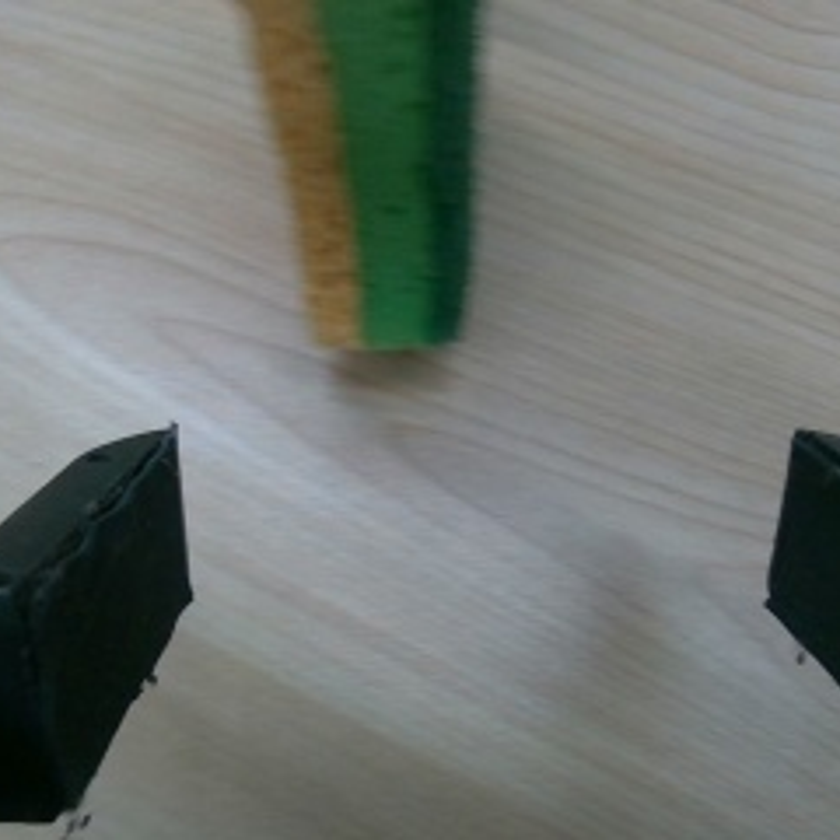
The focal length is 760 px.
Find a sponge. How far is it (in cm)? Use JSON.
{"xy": [369, 61], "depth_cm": 9.6}
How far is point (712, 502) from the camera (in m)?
0.136
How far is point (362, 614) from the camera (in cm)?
12.9
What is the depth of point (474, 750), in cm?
12.3
